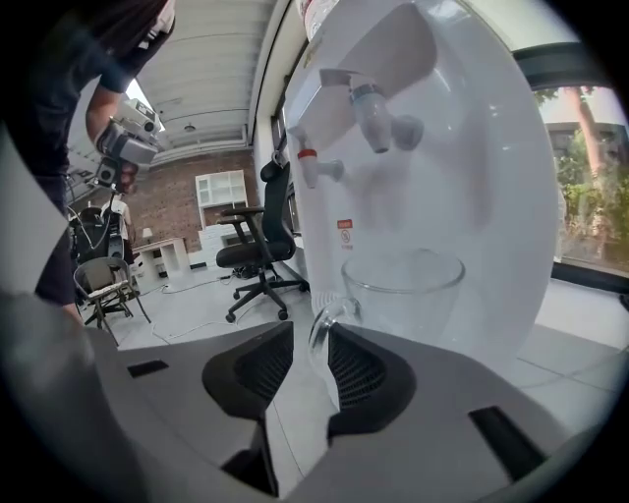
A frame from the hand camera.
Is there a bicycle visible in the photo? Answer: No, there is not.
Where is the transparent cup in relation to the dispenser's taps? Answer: The transparent cup is below the taps of the dispenser.
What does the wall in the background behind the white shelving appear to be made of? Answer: The wall appears to be made of brick.
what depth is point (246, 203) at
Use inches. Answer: 118.9 inches
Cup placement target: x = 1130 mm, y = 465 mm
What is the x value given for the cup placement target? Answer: 1130 mm
